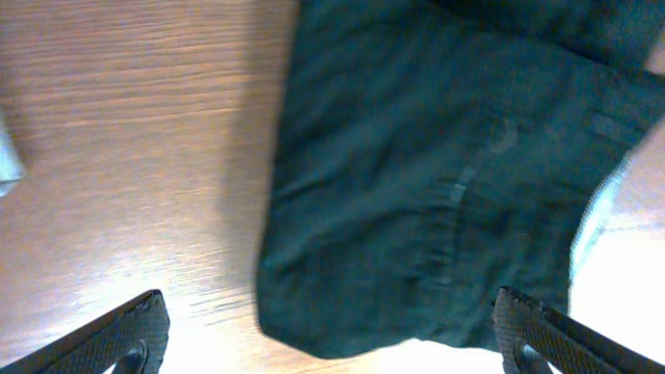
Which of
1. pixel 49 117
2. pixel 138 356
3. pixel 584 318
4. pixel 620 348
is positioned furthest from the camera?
pixel 584 318

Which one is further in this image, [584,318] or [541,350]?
[584,318]

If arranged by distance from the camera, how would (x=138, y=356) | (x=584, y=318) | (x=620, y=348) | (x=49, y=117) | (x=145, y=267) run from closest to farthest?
1. (x=620, y=348)
2. (x=138, y=356)
3. (x=49, y=117)
4. (x=145, y=267)
5. (x=584, y=318)

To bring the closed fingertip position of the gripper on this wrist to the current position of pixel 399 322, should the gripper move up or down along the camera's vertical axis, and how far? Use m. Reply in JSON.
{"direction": "down", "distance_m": 0.066}

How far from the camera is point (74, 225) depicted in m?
0.246

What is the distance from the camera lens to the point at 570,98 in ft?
0.782

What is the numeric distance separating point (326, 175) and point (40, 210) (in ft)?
0.686

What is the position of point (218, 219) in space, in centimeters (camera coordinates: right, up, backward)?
(-8.8, -2.4, -25.8)

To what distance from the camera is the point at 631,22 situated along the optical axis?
0.248m

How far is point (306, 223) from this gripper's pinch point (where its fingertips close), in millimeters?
148

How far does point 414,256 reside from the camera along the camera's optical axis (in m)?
0.254

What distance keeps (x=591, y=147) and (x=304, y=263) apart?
0.234 m

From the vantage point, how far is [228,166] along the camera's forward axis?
0.249m

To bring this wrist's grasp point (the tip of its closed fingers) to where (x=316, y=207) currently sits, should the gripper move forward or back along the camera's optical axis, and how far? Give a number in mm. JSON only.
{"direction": "forward", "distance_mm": 146}

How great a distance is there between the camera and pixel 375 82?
0.761ft

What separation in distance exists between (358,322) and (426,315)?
5.1 cm

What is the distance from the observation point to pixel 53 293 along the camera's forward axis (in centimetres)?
25.6

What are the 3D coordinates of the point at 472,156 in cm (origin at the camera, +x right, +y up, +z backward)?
(10.2, 2.3, -24.7)

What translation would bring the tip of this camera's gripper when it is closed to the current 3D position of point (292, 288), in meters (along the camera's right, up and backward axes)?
(-0.029, -0.040, -0.151)

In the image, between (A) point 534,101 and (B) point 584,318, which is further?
(B) point 584,318

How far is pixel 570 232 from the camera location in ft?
0.874

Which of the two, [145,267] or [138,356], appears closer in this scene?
[138,356]

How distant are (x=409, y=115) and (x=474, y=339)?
0.177 metres

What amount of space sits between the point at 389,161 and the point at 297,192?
0.226 feet

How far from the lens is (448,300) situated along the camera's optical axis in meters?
0.252

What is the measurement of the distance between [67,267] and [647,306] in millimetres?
516

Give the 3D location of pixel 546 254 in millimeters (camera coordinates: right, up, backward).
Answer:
(168, -52, -264)
